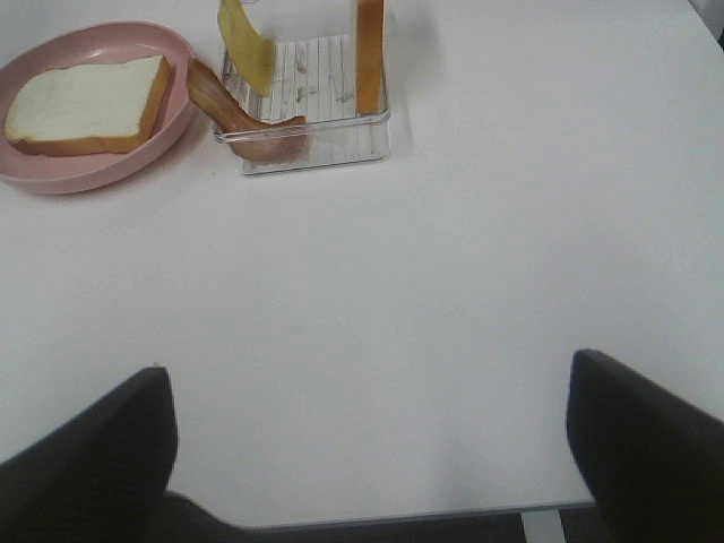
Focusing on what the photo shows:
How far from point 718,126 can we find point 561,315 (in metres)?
0.205

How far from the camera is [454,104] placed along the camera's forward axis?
0.471 meters

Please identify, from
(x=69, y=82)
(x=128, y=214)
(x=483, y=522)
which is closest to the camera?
(x=483, y=522)

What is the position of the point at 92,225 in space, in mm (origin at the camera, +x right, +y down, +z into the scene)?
(-210, -20, 444)

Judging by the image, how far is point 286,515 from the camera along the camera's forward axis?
12.10 inches

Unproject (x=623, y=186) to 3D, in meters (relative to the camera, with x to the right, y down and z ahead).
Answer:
(0.185, -0.046, 0.402)

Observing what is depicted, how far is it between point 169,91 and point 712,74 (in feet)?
1.500

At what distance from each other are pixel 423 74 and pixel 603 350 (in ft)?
0.926

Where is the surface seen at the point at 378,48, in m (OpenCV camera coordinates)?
(0.012, -0.145, 0.405)

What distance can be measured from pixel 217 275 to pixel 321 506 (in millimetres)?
173

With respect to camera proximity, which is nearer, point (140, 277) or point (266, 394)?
point (266, 394)

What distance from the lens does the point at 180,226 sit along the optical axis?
433 millimetres

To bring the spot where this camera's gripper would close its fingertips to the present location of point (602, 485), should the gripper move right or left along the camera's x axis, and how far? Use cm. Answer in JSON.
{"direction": "right", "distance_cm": 4.5}

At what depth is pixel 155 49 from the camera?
0.542 metres

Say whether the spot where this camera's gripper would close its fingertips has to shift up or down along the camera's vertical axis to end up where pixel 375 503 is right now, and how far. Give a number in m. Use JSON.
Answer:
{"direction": "down", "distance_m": 0.104}

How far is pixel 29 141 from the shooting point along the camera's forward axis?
46.9 cm

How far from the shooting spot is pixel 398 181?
43.2 cm

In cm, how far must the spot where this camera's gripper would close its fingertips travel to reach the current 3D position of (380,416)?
22.0

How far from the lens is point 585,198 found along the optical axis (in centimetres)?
40.1

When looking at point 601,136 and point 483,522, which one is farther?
point 601,136

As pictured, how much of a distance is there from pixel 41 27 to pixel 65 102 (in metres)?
0.193

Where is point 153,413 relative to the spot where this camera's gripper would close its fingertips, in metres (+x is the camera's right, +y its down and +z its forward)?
(-0.039, -0.001, -0.014)

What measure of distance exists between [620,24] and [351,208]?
0.299 m

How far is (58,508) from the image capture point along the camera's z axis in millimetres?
76

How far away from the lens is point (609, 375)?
4.14 inches

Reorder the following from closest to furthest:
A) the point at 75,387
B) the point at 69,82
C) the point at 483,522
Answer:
the point at 483,522 → the point at 75,387 → the point at 69,82

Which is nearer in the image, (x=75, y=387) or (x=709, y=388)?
(x=709, y=388)
